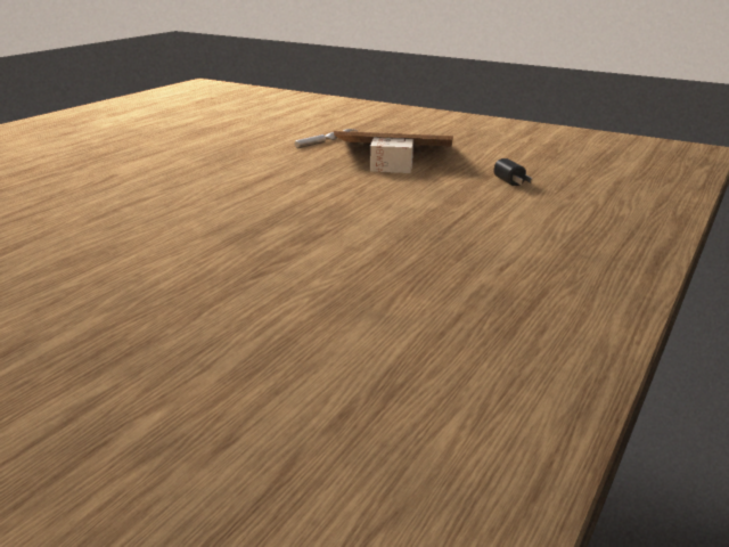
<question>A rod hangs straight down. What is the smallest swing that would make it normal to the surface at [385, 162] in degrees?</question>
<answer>90 degrees</answer>
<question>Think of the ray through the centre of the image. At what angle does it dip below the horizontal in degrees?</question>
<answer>25 degrees</answer>
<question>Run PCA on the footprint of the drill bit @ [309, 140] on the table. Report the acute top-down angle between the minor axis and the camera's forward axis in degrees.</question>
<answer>44 degrees</answer>
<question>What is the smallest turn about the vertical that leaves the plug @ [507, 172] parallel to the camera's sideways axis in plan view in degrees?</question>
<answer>71 degrees</answer>
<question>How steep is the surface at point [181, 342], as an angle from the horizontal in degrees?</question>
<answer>0 degrees</answer>
